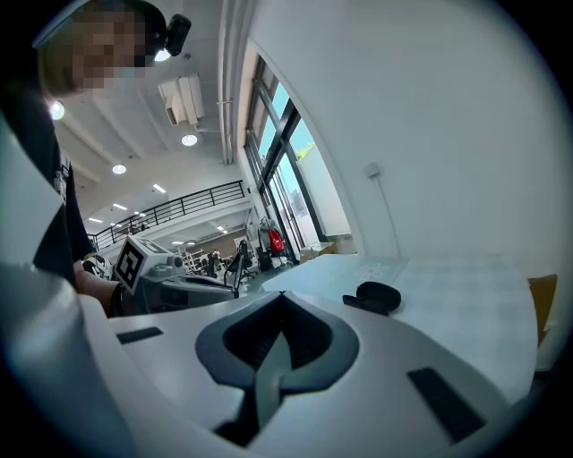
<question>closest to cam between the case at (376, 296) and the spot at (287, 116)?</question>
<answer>The case at (376, 296).</answer>
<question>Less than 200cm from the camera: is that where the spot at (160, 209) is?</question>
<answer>No.</answer>
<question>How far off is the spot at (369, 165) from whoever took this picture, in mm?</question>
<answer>759mm.</answer>
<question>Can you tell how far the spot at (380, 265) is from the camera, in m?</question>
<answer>0.562m.</answer>
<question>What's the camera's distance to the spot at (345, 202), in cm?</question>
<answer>107.0cm.</answer>
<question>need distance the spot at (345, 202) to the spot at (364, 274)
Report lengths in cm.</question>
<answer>68.4cm.</answer>
